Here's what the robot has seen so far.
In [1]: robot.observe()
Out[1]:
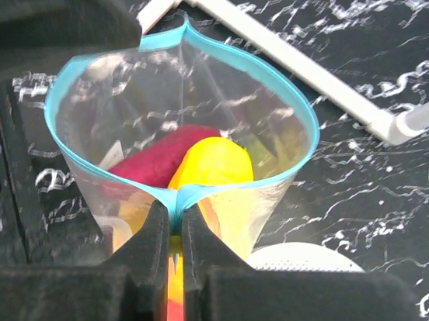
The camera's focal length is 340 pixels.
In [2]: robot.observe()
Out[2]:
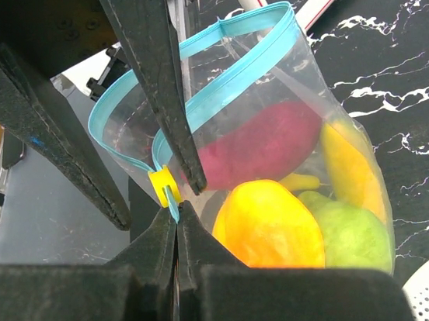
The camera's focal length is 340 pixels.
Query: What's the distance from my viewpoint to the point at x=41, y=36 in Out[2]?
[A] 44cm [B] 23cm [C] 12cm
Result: C
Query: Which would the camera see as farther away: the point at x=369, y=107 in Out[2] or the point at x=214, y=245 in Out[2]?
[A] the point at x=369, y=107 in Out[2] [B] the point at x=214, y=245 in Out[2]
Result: A
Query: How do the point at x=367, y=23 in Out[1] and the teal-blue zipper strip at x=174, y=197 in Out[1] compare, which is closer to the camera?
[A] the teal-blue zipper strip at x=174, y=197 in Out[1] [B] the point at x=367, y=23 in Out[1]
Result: A
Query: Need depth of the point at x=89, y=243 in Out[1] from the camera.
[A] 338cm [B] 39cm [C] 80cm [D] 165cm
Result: B
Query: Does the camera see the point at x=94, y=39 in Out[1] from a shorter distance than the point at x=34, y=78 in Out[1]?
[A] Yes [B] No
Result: A
